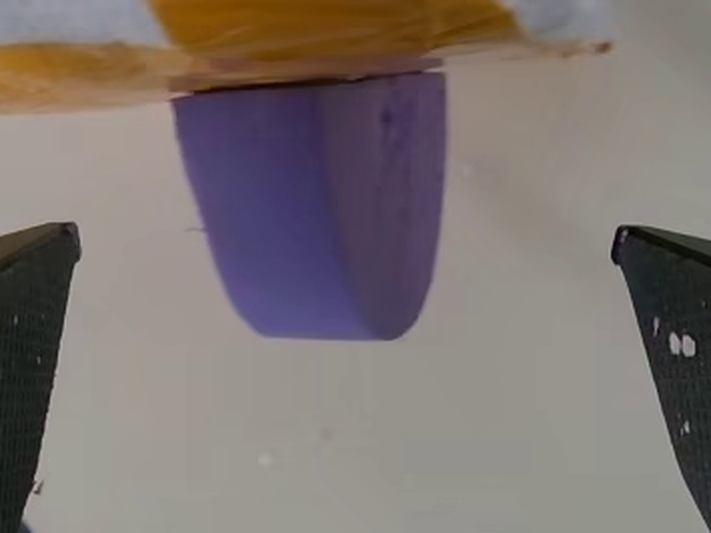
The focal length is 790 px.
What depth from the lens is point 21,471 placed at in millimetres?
81

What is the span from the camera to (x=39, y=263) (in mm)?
85

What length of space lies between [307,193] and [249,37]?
0.035 meters

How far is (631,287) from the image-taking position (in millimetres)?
104

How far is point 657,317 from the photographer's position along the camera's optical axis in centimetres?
9.8

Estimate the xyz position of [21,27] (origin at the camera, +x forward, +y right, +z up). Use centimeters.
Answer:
(7.0, -3.2, 2.3)

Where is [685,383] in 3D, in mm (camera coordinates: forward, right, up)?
(93, 37, -13)

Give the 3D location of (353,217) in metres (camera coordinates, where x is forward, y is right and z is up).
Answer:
(0.111, 0.000, 0.007)

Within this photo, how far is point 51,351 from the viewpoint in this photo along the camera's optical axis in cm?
9.1

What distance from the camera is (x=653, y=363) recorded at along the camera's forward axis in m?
0.100

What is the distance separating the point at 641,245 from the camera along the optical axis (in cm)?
10.0

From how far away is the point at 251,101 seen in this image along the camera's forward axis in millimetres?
93

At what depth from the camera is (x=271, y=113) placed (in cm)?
9.3
